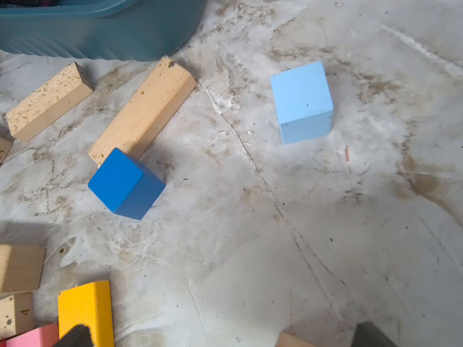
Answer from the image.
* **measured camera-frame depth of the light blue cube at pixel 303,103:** 153 millimetres.
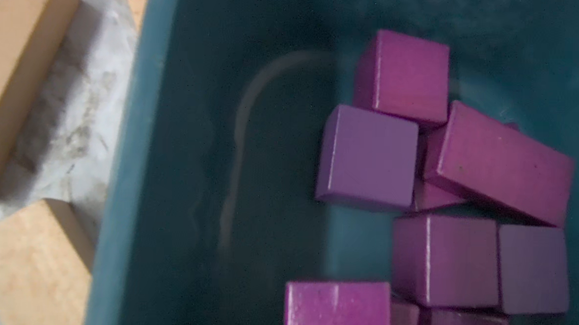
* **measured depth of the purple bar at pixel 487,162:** 125 millimetres.
